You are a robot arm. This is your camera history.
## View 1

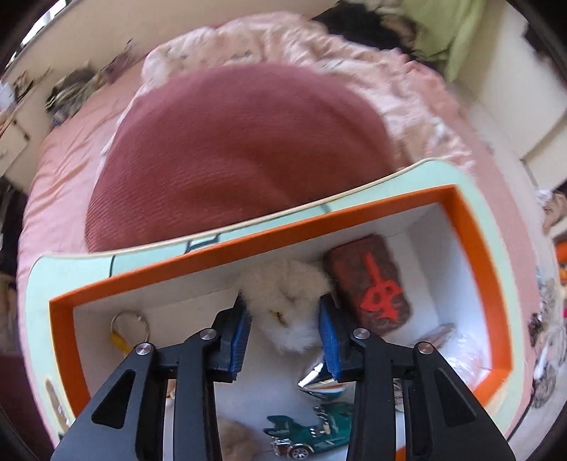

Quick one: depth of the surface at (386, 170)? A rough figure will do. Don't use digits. seventeen centimetres
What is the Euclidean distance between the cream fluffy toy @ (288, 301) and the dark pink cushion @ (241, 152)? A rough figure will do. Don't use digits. ten centimetres
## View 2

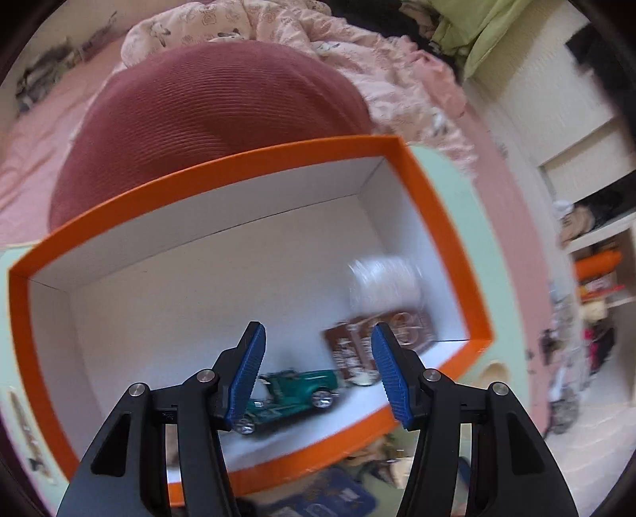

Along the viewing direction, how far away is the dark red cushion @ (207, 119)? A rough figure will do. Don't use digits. thirteen centimetres
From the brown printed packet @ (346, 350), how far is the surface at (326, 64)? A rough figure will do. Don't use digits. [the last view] twenty-five centimetres
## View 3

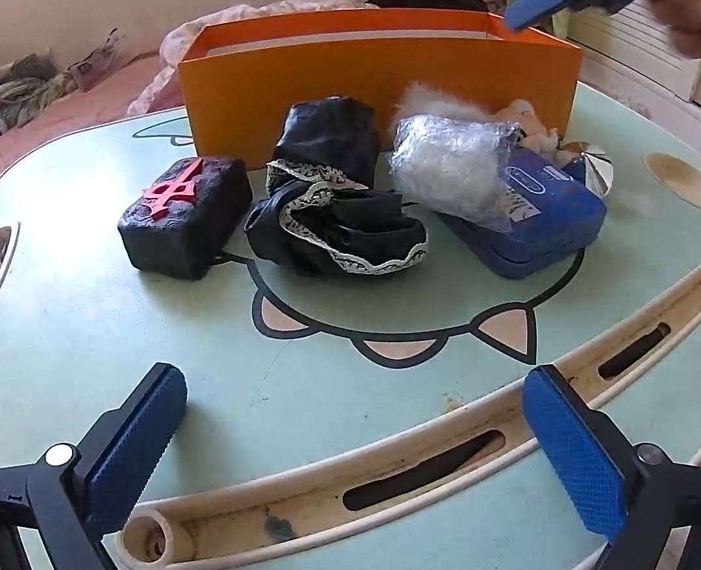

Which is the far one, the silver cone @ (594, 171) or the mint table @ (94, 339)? the silver cone
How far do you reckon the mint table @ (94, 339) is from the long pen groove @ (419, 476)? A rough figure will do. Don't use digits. twelve centimetres
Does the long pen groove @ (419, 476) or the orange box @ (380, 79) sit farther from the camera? the orange box
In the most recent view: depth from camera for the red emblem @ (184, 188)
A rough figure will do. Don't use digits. fourteen centimetres
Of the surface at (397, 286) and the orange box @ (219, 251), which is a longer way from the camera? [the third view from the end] the surface at (397, 286)
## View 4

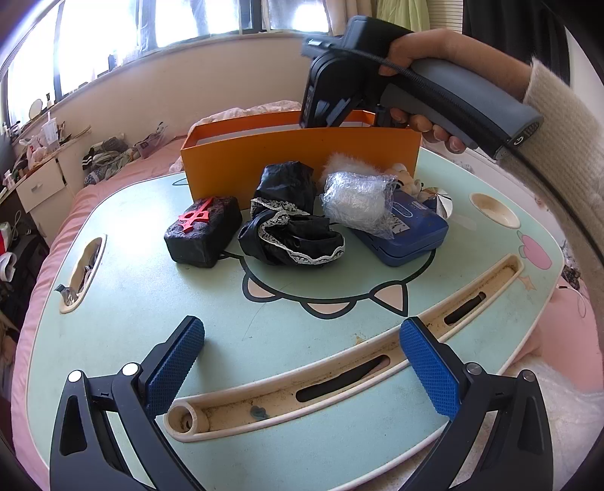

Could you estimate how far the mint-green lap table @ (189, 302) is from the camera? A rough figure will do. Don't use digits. thirteen centimetres
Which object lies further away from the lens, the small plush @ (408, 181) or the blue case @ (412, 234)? the small plush
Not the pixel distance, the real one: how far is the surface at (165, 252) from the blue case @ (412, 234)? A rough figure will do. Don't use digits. eighteen centimetres
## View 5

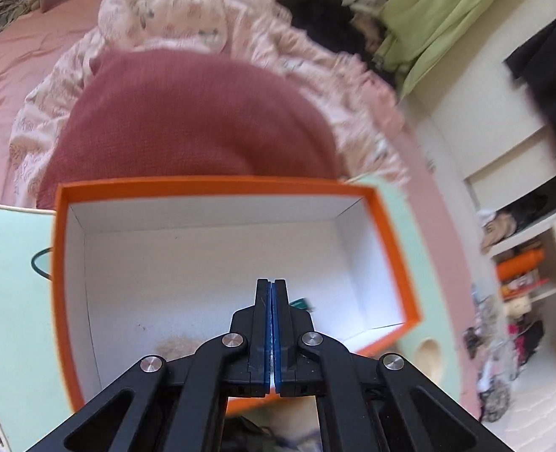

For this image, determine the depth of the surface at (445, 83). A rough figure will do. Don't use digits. seventy-five centimetres
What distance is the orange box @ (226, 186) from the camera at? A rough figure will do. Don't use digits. sixteen centimetres
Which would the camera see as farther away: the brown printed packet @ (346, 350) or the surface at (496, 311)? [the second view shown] the surface at (496, 311)
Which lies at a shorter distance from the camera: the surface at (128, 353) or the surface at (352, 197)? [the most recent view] the surface at (128, 353)
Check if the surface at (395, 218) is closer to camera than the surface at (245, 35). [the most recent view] yes
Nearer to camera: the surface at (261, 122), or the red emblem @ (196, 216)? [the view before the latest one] the red emblem @ (196, 216)
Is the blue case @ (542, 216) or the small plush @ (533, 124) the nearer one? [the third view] the blue case
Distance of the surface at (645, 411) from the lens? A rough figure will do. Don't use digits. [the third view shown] ten centimetres
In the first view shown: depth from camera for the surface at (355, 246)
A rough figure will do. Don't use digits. eleven centimetres
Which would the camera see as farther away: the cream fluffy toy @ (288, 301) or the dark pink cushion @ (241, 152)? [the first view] the dark pink cushion
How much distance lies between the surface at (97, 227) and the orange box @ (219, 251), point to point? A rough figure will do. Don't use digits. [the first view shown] fifteen centimetres
